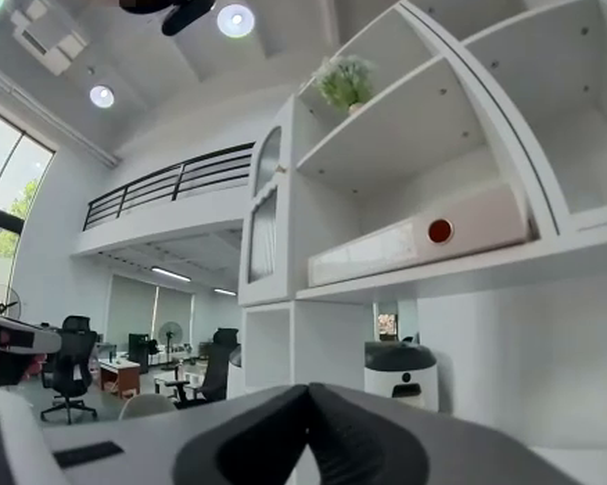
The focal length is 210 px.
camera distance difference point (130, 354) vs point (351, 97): 3.42 meters.
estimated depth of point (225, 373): 1.53 meters.
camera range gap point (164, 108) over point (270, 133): 3.27 meters.
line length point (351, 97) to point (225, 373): 1.99 meters.
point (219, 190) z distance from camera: 2.56 meters.
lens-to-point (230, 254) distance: 3.94 meters.
